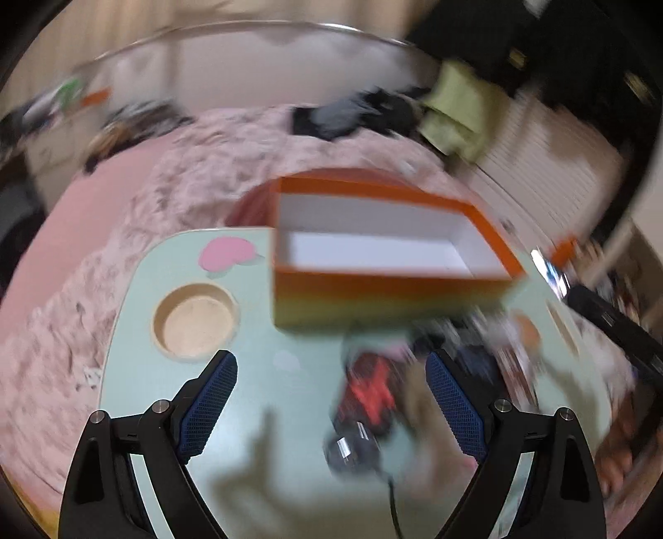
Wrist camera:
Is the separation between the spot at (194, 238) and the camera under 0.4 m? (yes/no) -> yes
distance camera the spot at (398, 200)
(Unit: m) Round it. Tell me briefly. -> I'd estimate 0.26 m.
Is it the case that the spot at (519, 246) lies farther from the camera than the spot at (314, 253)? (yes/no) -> yes
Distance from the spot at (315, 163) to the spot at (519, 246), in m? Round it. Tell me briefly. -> Roughly 0.78 m.
